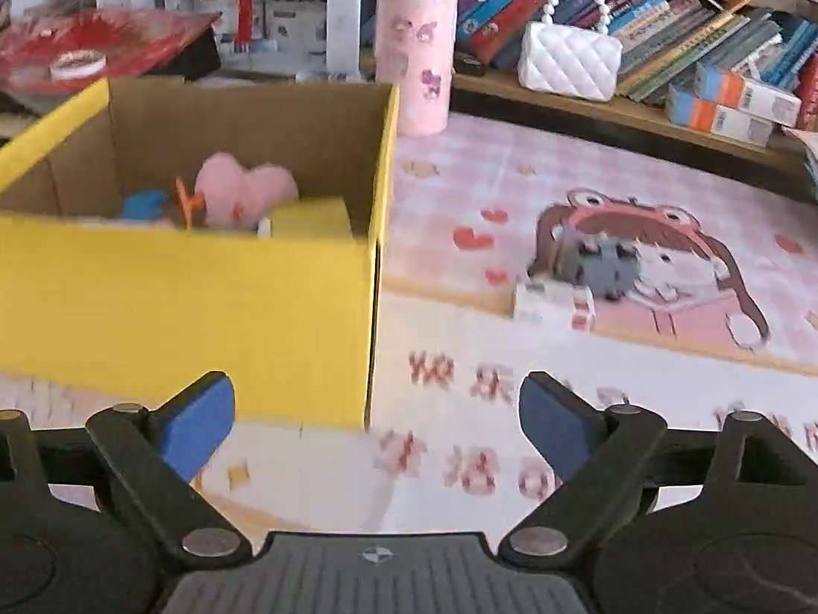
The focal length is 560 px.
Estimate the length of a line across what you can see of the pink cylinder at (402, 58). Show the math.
Real size: about 8.3 cm
Opposite edges: (375, 57), (452, 61)
Apparent size = sqrt((452 - 375)^2 + (61 - 57)^2) = 77 px
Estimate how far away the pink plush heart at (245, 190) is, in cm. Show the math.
Real size: about 7.5 cm
Opposite edges: (197, 190), (297, 190)
Apparent size = 297 - 197 = 100 px
Distance = focal length * real size / apparent size = 560 * 7.5 / 100 = 42.0 cm
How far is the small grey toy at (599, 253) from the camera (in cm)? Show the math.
Real size: about 4.0 cm
Opposite edges: (588, 288), (606, 235)
Apparent size = sqrt((606 - 588)^2 + (288 - 235)^2) = 56 px
Distance = focal length * real size / apparent size = 560 * 4.0 / 56 = 40.0 cm
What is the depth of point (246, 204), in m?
0.392
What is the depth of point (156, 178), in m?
0.440
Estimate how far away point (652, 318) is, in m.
0.368
